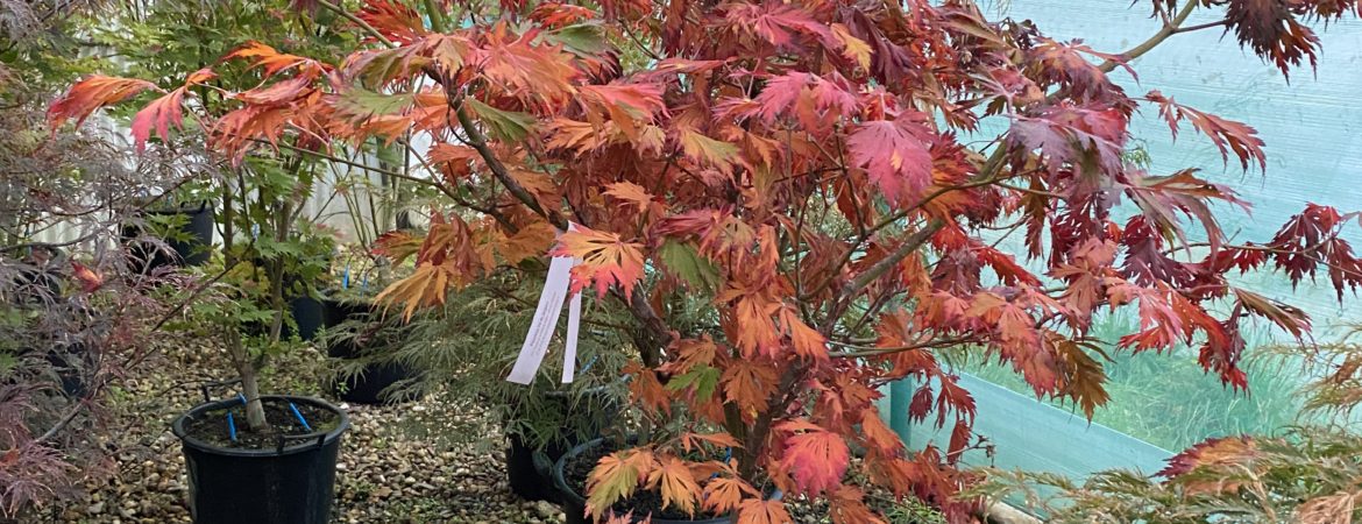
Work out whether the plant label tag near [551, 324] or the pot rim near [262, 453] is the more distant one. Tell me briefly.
Probably the pot rim.
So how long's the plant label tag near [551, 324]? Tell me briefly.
Somewhere around 24 cm.
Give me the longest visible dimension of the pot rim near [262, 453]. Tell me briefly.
My estimate is 38 cm.
